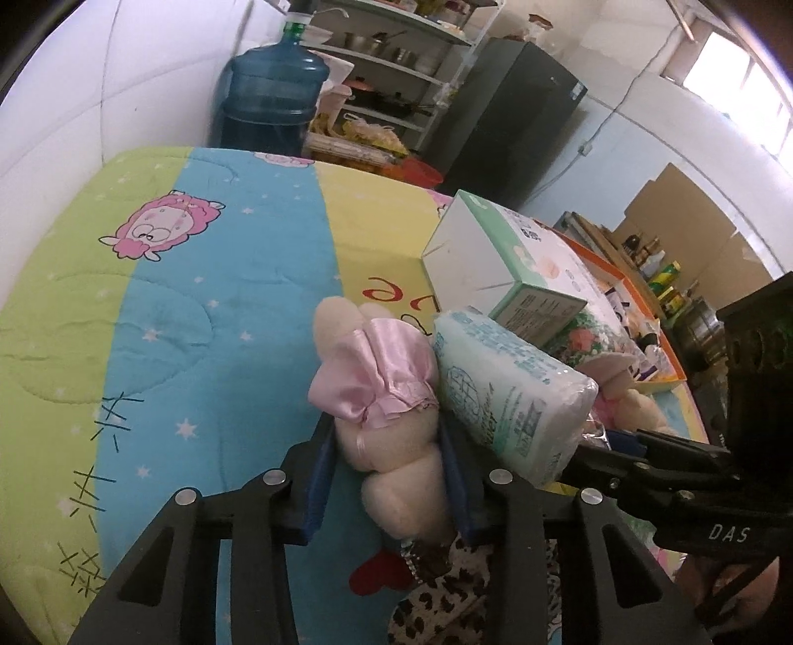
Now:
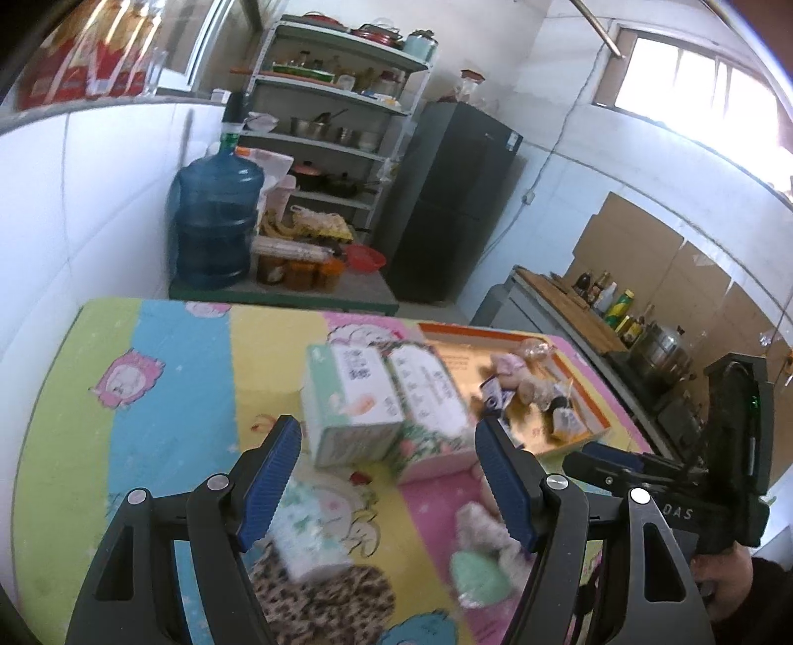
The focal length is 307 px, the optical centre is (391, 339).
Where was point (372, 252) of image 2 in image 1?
[428, 168]
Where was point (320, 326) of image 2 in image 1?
[427, 199]
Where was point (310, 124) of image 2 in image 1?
[367, 40]
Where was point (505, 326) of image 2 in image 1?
hidden
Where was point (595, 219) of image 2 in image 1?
[651, 185]
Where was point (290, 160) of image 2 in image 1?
[350, 66]
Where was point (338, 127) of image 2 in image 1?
[396, 47]
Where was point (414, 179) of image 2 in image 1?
[471, 108]
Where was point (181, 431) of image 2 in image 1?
[247, 288]
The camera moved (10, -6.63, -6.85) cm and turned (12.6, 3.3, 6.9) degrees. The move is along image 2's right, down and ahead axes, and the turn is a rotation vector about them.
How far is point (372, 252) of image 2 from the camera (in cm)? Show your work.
Match in image 1: (428, 168)
Lens distortion: too large to triangulate
Depth by eye ≈ 132.5 cm
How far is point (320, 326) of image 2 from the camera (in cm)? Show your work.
Match in image 1: (427, 199)
Lens distortion: too large to triangulate
Depth by eye ≈ 40.2 cm
